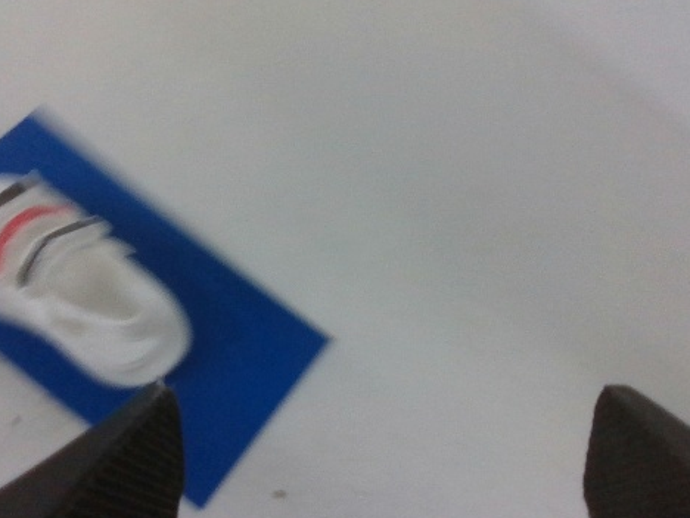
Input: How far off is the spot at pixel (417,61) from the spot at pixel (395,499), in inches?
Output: 10.4
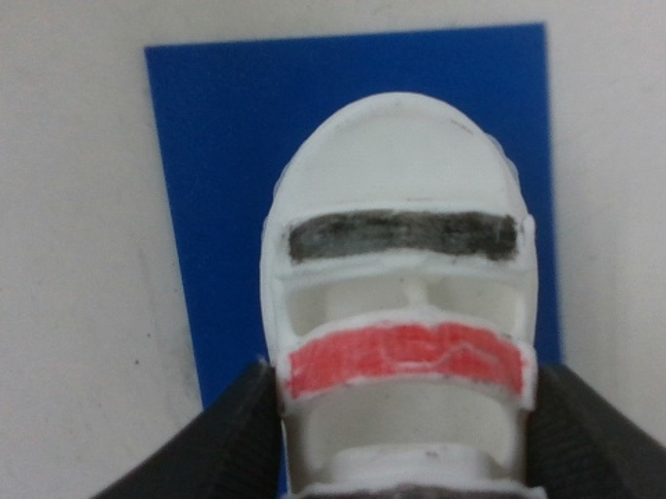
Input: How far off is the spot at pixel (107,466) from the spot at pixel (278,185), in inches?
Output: 3.3
